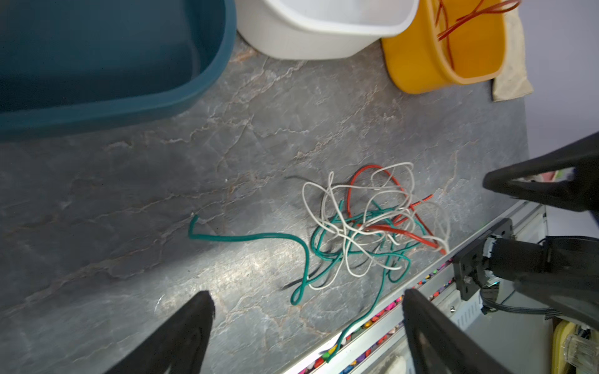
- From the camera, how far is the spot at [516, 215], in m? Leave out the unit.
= 0.440
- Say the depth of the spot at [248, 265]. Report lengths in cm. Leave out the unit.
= 17.7
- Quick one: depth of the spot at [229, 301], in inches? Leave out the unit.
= 6.7
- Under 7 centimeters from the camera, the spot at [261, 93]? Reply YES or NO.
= NO
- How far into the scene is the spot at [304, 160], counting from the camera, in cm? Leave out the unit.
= 20.2
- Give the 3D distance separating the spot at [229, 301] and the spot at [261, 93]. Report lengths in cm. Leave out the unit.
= 16.4
